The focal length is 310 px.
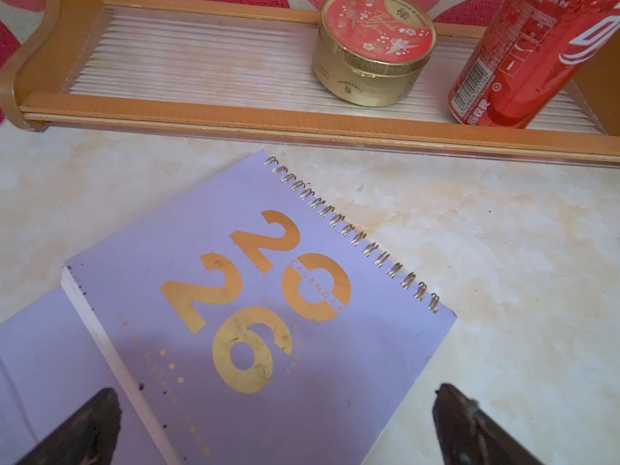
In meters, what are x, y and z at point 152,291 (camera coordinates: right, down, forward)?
(-0.078, 0.027, 0.145)

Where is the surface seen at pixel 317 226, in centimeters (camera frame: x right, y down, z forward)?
(0.3, -0.4, 18.4)

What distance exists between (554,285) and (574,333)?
0.091ft

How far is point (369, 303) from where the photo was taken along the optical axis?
0.16 meters

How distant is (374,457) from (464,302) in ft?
0.31

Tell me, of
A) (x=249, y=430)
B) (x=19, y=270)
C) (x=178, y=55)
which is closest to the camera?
(x=249, y=430)

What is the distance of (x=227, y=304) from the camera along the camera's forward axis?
0.15 meters

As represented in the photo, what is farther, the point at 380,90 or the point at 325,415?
the point at 380,90

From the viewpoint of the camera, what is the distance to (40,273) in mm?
150

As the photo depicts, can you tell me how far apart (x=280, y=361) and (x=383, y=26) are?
0.26 m

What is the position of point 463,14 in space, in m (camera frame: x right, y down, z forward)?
(0.175, -0.238, 0.379)

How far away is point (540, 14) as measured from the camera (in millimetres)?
203

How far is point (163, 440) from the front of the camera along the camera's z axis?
0.382 feet

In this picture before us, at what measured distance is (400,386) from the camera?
0.471 feet

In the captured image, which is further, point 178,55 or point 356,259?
point 178,55

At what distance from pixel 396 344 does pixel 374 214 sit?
86mm

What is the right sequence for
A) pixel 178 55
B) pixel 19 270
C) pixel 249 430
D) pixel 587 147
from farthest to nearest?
pixel 178 55 → pixel 587 147 → pixel 19 270 → pixel 249 430

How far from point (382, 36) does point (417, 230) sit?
6.13 inches

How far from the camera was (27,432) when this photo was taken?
11.6 cm

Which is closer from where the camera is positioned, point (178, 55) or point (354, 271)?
point (354, 271)

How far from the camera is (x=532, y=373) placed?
0.17 m

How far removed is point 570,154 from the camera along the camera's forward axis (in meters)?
0.25

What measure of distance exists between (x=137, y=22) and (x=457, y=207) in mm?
344
